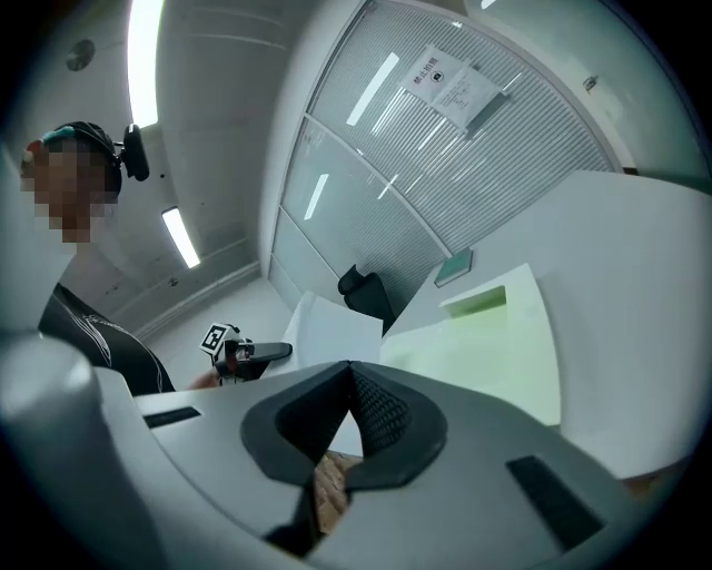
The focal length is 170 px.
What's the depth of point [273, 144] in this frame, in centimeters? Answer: Roughly 144.6 centimeters.
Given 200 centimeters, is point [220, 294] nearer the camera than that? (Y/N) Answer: N
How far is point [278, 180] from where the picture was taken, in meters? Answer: Approximately 1.686 meters.
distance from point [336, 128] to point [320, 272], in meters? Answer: ~1.501 meters
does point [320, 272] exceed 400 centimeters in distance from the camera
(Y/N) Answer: N
